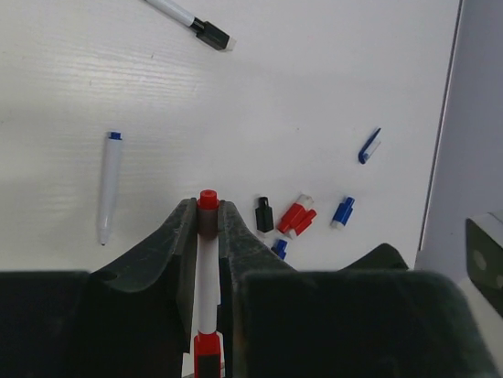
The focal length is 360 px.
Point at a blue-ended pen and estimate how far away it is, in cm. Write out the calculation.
Pixel: (112, 152)
Endpoints: (103, 244), (114, 131)
Size in pixels = √((114 - 103)² + (244 - 131)²) = 114 px
True size ≈ 8.5 cm
Depth = focal length · true size / size in pixels = 360 · 8.5 / 114 = 26.8 cm
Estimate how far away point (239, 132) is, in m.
0.322
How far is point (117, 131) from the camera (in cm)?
26.2
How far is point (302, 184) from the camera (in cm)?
38.0
